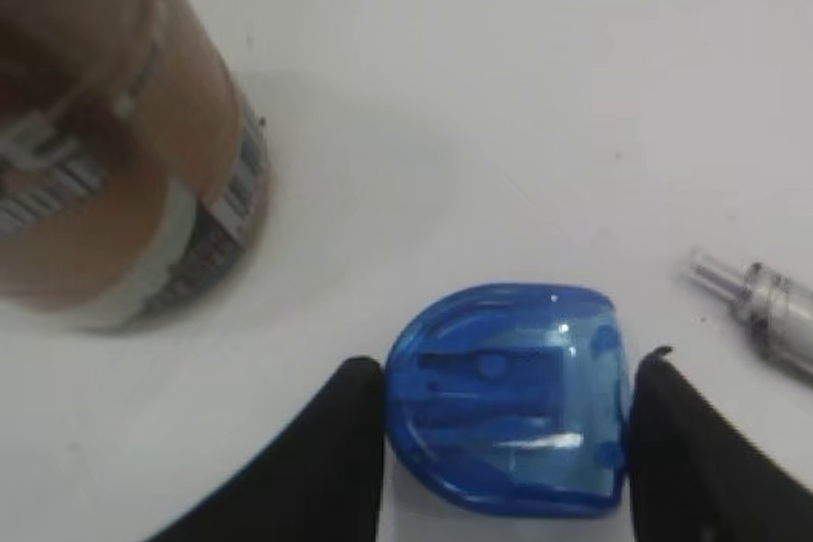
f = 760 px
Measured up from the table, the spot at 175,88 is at 5.0 cm.
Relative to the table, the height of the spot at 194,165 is 3.6 cm.
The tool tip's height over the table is 2.1 cm.
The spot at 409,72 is 0.0 cm above the table.
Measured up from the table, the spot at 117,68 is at 6.2 cm.
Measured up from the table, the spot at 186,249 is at 2.2 cm.
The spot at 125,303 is 1.9 cm above the table.
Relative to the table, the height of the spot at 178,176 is 3.8 cm.
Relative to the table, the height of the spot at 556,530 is 0.0 cm.
